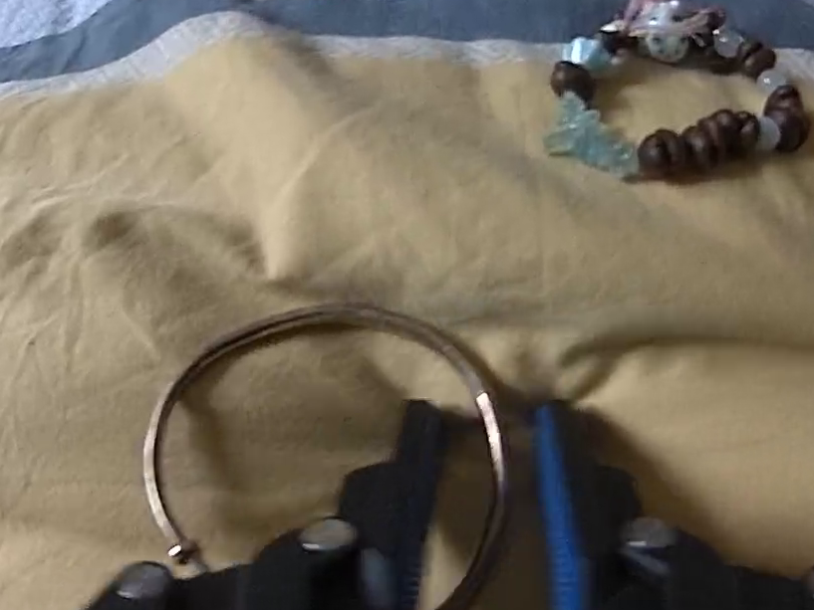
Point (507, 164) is zero centimetres above the bed.
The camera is ten centimetres above the bed.
